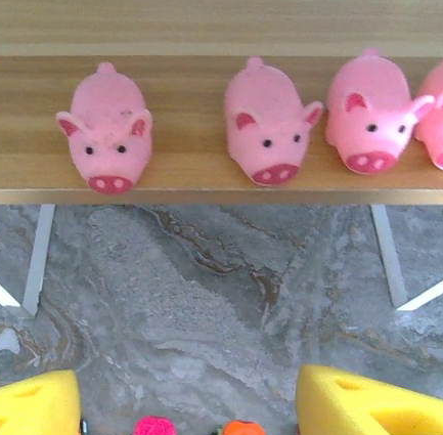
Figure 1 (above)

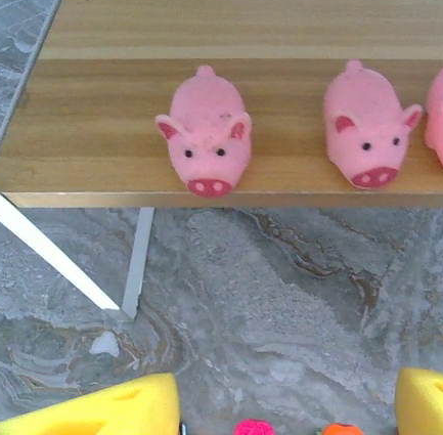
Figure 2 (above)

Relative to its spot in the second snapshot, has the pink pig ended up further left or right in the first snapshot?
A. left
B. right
A.
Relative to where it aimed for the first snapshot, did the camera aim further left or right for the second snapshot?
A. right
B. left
B.
